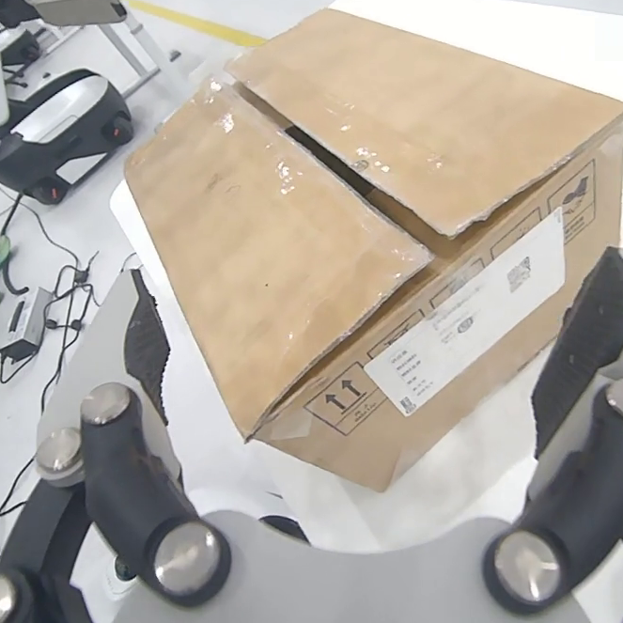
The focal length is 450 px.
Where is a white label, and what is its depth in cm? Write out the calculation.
Pixel: (523, 276)
Endpoints: (384, 393), (563, 245)
Apparent span = √((563 − 384)² + (393 − 245)²) = 232 px
Physical span ≈ 13.1 cm
Depth = focal length × physical span ÷ apparent span = 450 × 13.1 ÷ 232 = 25.4 cm
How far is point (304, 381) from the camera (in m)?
0.204
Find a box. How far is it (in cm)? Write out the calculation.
Pixel: (381, 218)
Endpoints: (208, 363), (536, 74)
Apparent span = √((536 − 208)² + (363 − 74)²) = 437 px
Physical span ≈ 23.8 cm
Depth = focal length × physical span ÷ apparent span = 450 × 23.8 ÷ 437 = 24.5 cm
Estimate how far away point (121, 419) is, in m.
0.077
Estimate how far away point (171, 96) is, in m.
2.242
